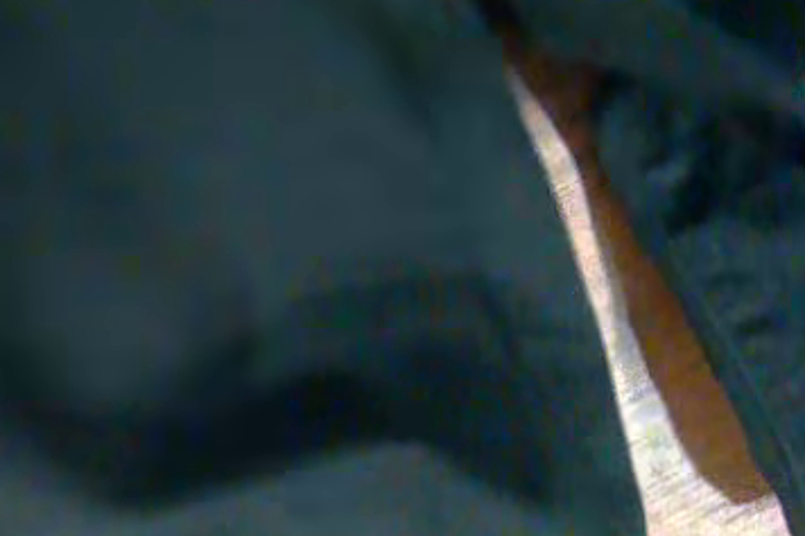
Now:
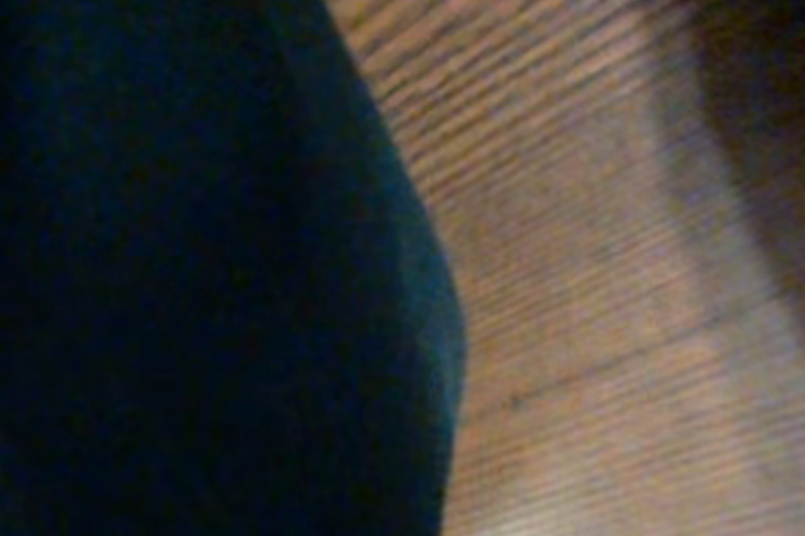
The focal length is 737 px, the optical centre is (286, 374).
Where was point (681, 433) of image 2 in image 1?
[623, 453]
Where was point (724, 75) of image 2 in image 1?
[637, 309]
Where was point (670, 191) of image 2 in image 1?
[619, 350]
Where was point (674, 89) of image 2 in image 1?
[621, 313]
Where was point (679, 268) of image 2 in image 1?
[622, 380]
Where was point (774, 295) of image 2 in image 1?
[654, 389]
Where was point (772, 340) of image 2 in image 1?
[654, 408]
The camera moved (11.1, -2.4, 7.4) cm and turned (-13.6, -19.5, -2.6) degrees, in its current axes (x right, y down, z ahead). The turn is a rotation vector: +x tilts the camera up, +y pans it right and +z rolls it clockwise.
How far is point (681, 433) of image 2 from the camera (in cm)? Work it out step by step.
In image 1: (623, 453)
Lens distortion: small
Without the rotation = (623, 453) rotated by (13.6, 19.5, 2.6) degrees = (999, 299)
Parallax in x = 999 − 681 = 318 px
Pixels from centre = 999 − 286 = 713 px
Depth = (focal length × move right − pixels from centre × move ahead) ÷ parallax = (737 × 11.1 − 713 × 7.4) ÷ 318 = (8180.7 − 5276.2) ÷ 318 = 2904.5 ÷ 318 = 9.1 cm
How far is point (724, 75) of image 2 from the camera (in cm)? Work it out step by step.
In image 1: (637, 309)
Lens distortion: small
Without the rotation = (637, 309) rotated by (13.6, 19.5, 2.6) degrees = (1068, 106)
Parallax in x = 1068 − 724 = 344 px
Pixels from centre = 1068 − 286 = 782 px
Depth = (focal length × move right − pixels from centre × move ahead) ÷ parallax = (737 × 11.1 − 782 × 7.4) ÷ 344 = (8180.7 − 5786.8) ÷ 344 = 2393.9 ÷ 344 = 7.0 cm
